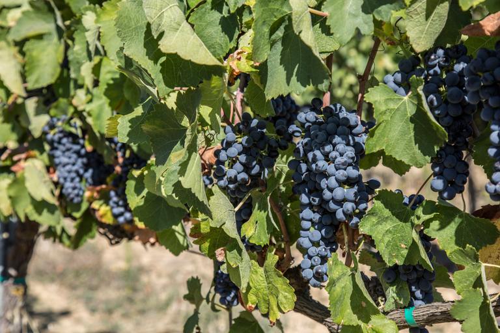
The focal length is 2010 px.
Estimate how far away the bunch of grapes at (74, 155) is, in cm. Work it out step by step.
Opposite edges: (48, 122), (104, 183)
Actual size ≈ 14.1 cm
Size in the image = √((104 - 48)² + (183 - 122)²) = 83 px
Distance = focal length × actual size / size in the image = 2010 × 14.1 / 83 = 341.5 cm
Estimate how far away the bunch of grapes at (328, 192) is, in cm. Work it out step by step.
Opposite edges: (305, 109), (323, 285)
Actual size ≈ 21.7 cm
Size in the image = √((323 - 305)² + (285 - 109)²) = 177 px
Distance = focal length × actual size / size in the image = 2010 × 21.7 / 177 = 246.4 cm
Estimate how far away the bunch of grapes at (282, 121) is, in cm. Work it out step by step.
Opposite edges: (289, 95), (287, 141)
Actual size ≈ 6.2 cm
Size in the image = √((289 - 287)² + (141 - 95)²) = 46 px
Distance = focal length × actual size / size in the image = 2010 × 6.2 / 46 = 270.9 cm
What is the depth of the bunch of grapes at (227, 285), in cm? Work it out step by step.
Opposite edges: (215, 261), (235, 306)
Actual size ≈ 6.6 cm
Size in the image = √((235 - 215)² + (306 - 261)²) = 49 px
Distance = focal length × actual size / size in the image = 2010 × 6.6 / 49 = 270.7 cm
